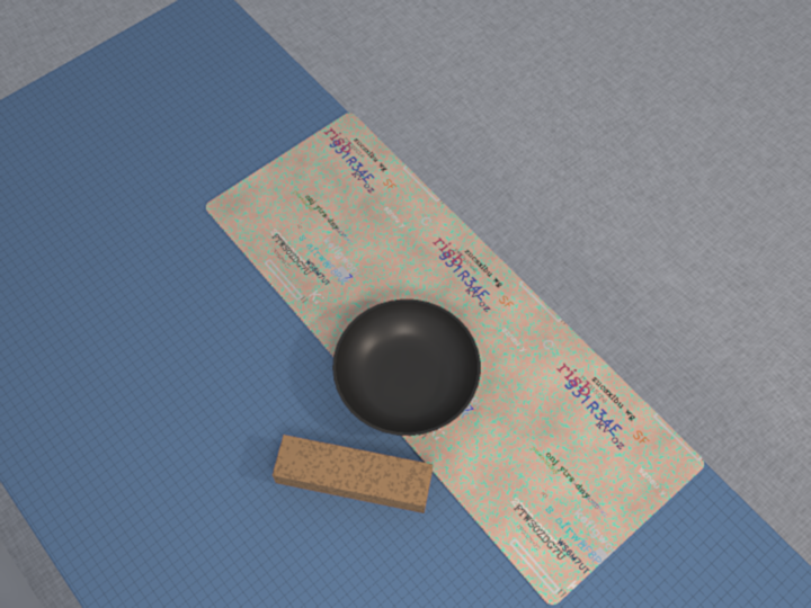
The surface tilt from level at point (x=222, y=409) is 0°.
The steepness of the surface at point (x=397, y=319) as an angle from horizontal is 46°.
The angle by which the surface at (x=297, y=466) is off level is 0°.
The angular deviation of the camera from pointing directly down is 27°.
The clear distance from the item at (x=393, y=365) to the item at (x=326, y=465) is 19 mm.
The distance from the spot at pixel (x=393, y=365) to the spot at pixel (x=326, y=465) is 124 mm.
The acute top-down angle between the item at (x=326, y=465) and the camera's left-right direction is 12°.
